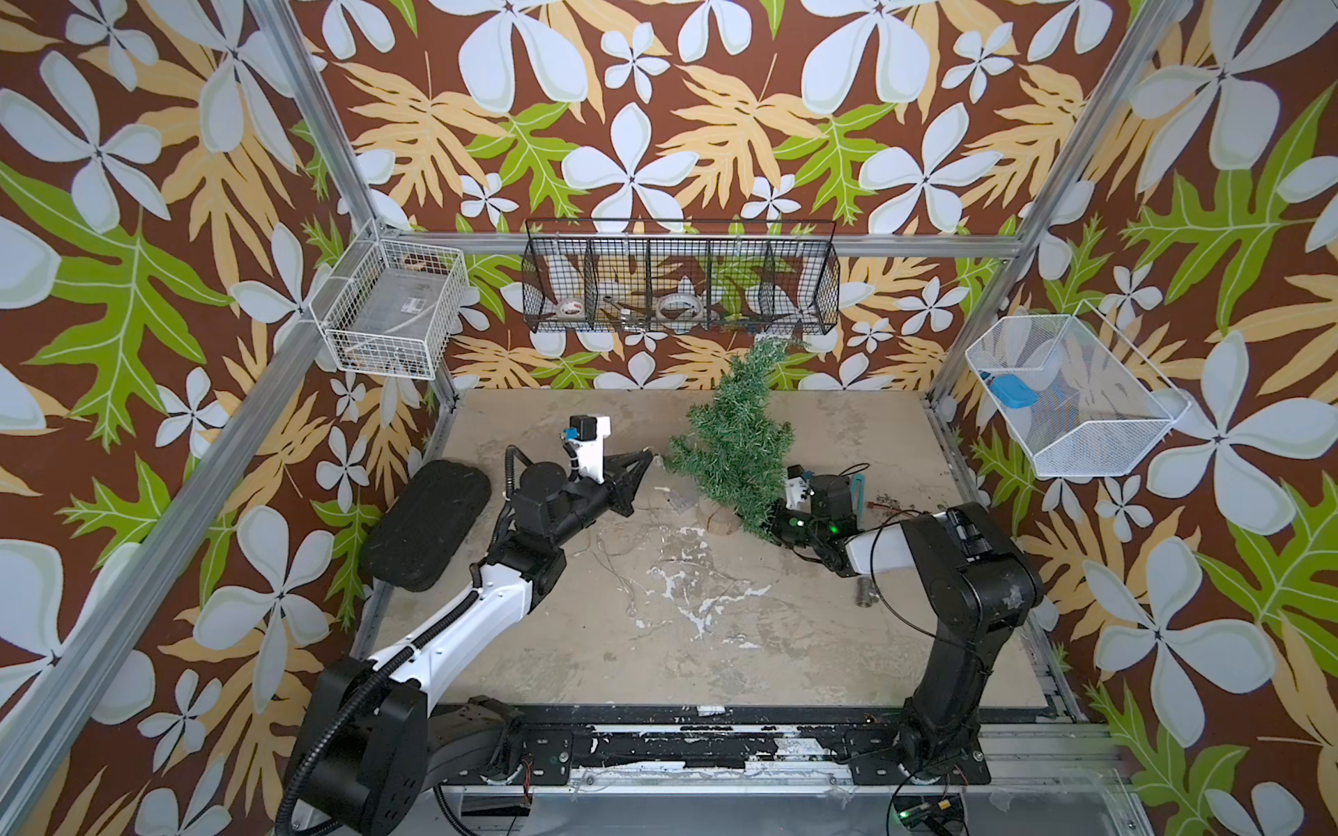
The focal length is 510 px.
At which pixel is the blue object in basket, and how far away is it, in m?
(1007, 386), 0.879 m
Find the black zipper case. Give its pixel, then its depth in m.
(426, 495), 0.978 m
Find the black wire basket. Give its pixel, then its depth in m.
(614, 276), 1.018 m
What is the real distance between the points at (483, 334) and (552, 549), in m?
0.684
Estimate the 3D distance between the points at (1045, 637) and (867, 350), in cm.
66.1
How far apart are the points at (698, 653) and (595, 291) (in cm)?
70.4
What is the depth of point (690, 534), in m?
0.999
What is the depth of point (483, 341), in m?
1.153
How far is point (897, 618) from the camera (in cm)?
53.4
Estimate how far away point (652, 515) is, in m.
1.031
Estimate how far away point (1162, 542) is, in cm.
69.1
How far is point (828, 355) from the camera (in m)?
1.190
